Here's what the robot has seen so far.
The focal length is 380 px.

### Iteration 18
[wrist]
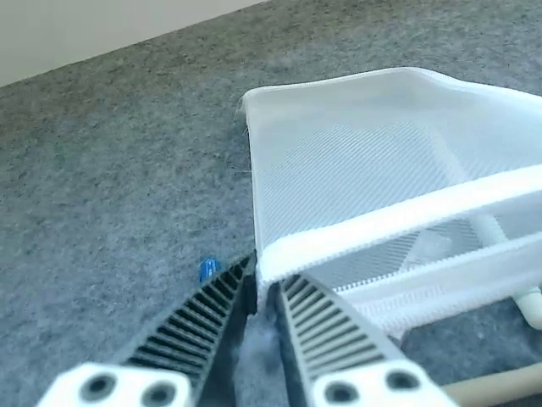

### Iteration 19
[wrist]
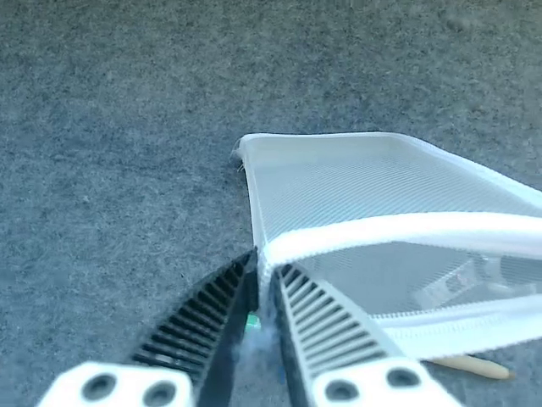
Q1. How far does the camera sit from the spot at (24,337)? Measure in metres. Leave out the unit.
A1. 0.287

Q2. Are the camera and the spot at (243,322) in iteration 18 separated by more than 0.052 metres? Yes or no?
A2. yes

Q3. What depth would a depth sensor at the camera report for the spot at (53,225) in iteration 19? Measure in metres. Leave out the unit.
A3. 0.306

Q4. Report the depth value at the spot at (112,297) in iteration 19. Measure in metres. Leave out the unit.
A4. 0.294

